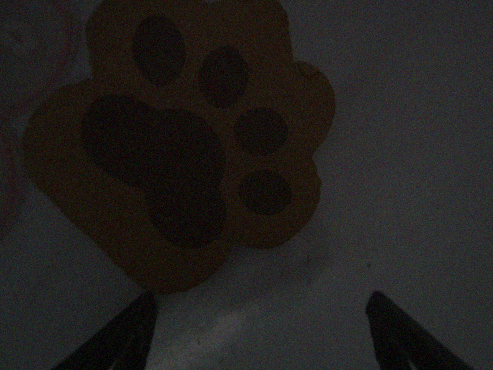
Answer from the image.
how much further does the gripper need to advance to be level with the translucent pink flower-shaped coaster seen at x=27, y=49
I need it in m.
0.032
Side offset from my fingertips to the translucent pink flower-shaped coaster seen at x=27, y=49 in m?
left: 0.086
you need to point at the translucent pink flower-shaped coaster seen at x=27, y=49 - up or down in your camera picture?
up
